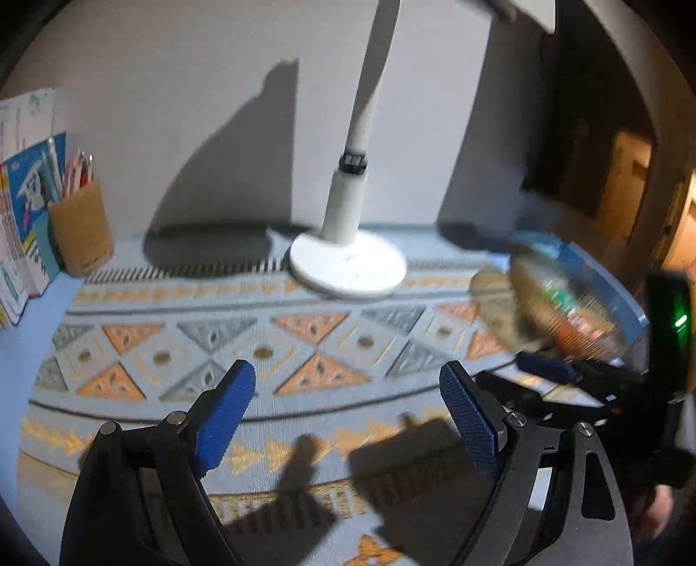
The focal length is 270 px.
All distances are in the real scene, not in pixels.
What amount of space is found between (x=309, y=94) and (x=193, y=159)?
0.185 m

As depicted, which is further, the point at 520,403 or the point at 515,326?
the point at 515,326

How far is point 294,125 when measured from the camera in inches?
12.41

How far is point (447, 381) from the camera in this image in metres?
0.104

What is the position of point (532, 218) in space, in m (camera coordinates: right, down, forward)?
(0.478, -0.184, 0.542)

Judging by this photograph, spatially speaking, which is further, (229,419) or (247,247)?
(247,247)

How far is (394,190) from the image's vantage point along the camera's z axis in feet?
1.375

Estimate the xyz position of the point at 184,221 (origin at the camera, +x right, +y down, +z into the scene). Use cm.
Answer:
(-25.0, -10.7, 35.3)

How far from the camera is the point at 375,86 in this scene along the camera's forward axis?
246 mm

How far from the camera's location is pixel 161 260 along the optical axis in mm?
303

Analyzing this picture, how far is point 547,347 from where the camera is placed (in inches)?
11.60

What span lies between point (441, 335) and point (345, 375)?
4.98 inches

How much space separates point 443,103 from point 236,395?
0.465m

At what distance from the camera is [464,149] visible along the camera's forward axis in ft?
1.294

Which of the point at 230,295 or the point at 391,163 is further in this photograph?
the point at 391,163

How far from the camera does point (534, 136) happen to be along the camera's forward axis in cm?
39.3

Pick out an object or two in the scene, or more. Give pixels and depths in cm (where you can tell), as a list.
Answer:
- patterned mat [305,331]: 25.9 cm
- brown pen cup [81,231]
- ribbed glass bowl [522,279]

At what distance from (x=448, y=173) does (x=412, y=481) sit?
459 mm
